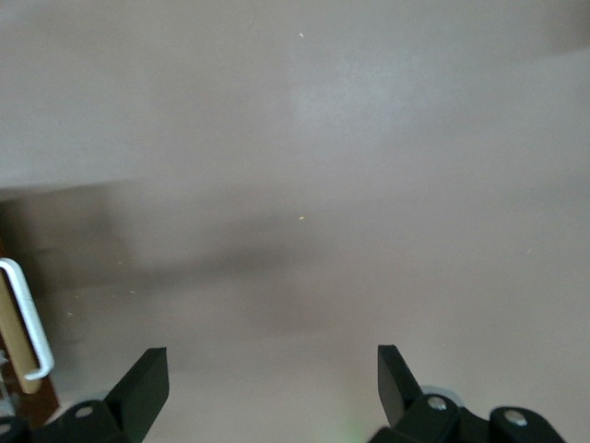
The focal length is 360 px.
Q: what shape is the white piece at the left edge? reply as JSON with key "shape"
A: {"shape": "long bar with bent ends"}
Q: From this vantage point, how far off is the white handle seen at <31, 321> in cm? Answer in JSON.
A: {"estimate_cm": 45.5}
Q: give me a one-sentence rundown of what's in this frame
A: A mostly bare, shiny grey surface with soft shadows, two black gripper fingers at the bottom edge, and a partly visible brown object with a white bar-like piece at the left.
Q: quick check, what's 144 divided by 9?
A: It's 16
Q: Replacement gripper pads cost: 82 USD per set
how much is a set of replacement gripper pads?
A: 82 USD per set
